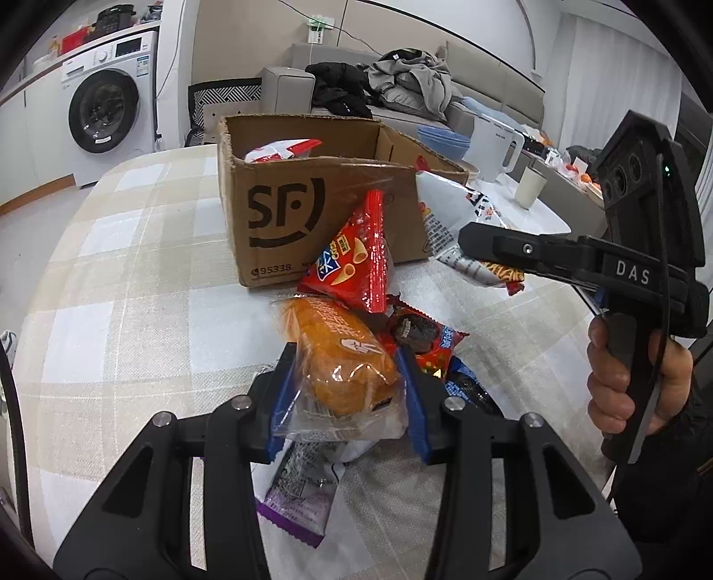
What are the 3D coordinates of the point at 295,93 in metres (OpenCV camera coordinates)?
(-0.302, -1.122, 1.310)

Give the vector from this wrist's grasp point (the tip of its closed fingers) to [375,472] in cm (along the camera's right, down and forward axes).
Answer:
(2.2, 11.0, 4.5)

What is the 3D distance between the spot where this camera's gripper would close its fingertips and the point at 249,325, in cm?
14.6

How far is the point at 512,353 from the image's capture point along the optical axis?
28.3 cm

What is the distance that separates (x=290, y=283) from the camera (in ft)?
0.948

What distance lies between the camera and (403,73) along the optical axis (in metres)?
1.761

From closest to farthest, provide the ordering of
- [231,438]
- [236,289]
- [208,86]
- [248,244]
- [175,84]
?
1. [231,438]
2. [248,244]
3. [236,289]
4. [175,84]
5. [208,86]

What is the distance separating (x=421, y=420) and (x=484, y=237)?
0.375 feet

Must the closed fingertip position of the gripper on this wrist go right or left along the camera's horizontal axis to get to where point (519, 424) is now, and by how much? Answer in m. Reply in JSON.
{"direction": "right", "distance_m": 0.055}

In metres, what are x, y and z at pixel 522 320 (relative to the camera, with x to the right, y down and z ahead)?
(0.247, 0.051, 0.328)

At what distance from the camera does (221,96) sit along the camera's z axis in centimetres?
193.2

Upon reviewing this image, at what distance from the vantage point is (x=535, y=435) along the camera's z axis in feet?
0.192

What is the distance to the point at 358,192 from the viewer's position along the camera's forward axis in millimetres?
229

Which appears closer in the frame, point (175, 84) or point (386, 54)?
point (175, 84)

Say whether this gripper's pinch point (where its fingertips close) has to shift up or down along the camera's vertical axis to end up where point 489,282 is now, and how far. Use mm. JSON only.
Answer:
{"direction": "up", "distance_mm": 36}

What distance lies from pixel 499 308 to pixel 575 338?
17.7cm

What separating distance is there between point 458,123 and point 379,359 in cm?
255.8

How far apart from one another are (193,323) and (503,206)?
1059 mm

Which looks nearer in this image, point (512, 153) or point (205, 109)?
point (512, 153)

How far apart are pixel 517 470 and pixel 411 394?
0.047 metres

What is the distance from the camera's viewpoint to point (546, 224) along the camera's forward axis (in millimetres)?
919

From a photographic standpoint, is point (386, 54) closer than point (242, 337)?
No

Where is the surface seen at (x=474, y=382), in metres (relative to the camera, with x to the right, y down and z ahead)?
(0.118, 0.091, 0.222)

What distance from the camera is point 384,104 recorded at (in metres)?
1.874

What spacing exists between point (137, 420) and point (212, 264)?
18.9cm

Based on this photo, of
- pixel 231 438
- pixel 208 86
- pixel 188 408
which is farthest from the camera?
pixel 208 86

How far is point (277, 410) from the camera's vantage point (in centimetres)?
8.1
